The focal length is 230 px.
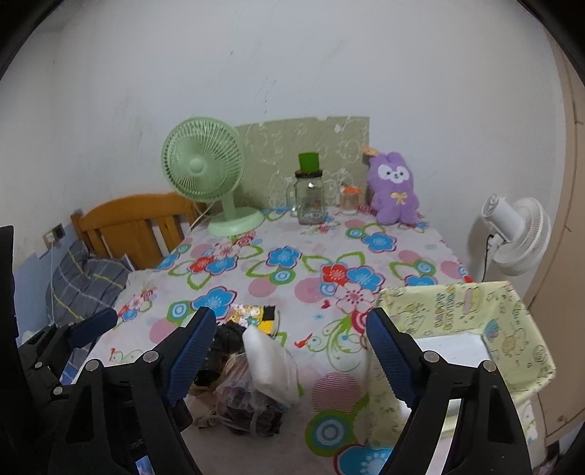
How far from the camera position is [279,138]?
0.621m

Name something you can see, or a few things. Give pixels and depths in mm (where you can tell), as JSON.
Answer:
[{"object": "white pouch", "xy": [271, 360], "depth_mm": 192}, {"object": "white floor fan", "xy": [515, 234]}, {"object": "pale green fabric box", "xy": [512, 329]}]

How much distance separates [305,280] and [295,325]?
10.5cm

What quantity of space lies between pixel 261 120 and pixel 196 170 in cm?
28.1

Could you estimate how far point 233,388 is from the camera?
0.547ft

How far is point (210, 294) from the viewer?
39.9 cm

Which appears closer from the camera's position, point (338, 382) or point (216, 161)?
point (338, 382)

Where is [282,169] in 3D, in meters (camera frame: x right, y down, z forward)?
(-0.026, -0.253, 0.671)

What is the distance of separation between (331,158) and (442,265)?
43.9 centimetres

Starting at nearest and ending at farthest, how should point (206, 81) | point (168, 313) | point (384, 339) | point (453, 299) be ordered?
point (384, 339) → point (453, 299) → point (168, 313) → point (206, 81)

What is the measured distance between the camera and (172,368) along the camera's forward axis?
6.6cm

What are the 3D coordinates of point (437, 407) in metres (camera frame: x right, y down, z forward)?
(0.045, 0.048, 0.045)

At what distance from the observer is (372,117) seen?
0.548 m

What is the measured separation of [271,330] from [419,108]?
2.337 ft

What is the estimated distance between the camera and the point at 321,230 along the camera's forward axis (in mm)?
569

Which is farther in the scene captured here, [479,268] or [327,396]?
[479,268]

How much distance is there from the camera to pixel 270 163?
666 millimetres

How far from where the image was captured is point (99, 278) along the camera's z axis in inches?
28.53
